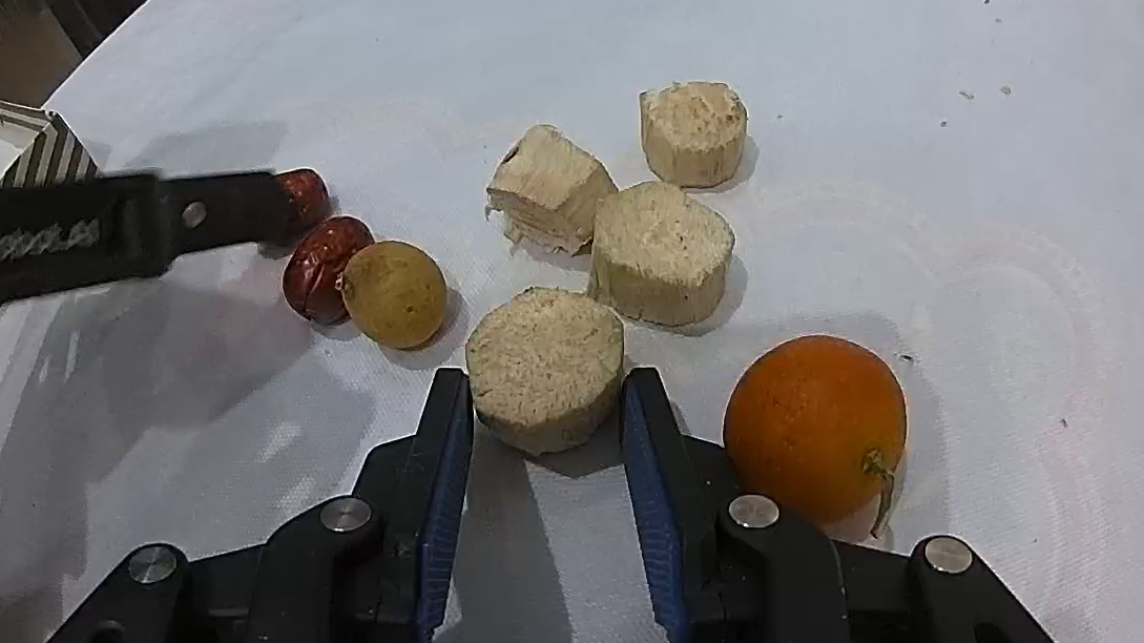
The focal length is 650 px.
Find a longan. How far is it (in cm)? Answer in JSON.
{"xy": [394, 292], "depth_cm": 13.9}
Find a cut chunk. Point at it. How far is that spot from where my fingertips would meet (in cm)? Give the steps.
Where the fingertips would meet: at (538, 406), depth ≈ 12.9 cm
Cut chunk: at (545, 358), depth ≈ 11.6 cm
Forward = object depth - fingertip depth = 11.6 - 12.9 = -1.3 cm
Right of the fingertips ≈ 0.1 cm
Down from the fingertips ≈ -1.3 cm
Distance = sqrt(forward^2 + right^2 + down^2) = sqrt((-1.3)^2 + 0.1^2 + (-1.3)^2) = 1.8 cm
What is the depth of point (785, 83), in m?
0.177
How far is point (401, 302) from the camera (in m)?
0.139
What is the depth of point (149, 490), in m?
0.141
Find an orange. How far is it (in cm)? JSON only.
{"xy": [814, 428], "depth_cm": 9.0}
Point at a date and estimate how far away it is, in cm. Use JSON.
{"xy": [321, 279], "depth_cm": 15.1}
